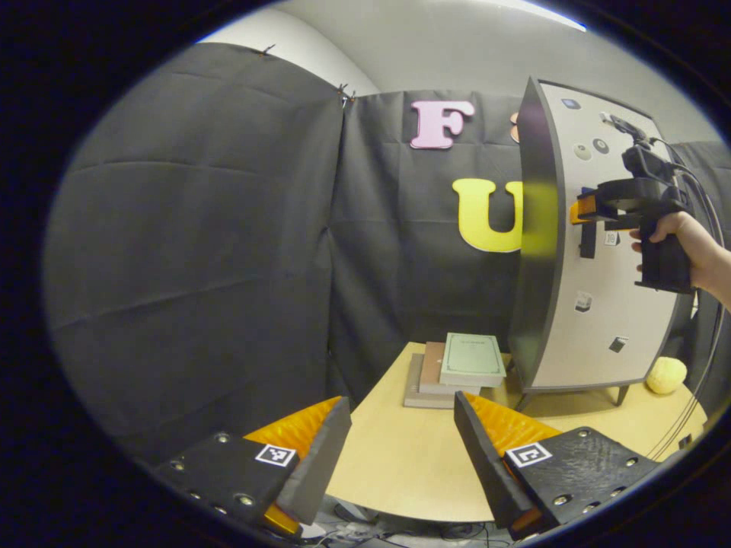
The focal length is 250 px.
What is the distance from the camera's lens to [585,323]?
0.334 meters

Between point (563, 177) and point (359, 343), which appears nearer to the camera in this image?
point (563, 177)

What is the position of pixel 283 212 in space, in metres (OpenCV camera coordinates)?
(-0.316, -0.260, 0.861)

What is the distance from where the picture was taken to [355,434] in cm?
48.0

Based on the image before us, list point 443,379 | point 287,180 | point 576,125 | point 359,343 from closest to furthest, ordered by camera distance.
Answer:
point 576,125 < point 443,379 < point 287,180 < point 359,343

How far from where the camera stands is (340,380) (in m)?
1.134

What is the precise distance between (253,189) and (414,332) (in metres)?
0.917

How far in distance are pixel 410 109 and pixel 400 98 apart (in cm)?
11.1

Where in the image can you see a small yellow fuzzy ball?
(666, 374)

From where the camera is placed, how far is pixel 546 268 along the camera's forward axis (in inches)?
16.66

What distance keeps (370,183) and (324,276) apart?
0.506m

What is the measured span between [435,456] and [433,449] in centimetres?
2.5

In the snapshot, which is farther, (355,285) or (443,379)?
(355,285)

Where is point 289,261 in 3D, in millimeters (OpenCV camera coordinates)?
(-293, -54, 903)

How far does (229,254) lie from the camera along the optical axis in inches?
27.62

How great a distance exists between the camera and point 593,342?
328 millimetres

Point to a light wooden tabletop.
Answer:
[403,464]

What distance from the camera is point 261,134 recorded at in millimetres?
707

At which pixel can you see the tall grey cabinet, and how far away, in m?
[586,251], 0.293 m

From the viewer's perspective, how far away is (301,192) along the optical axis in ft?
3.014
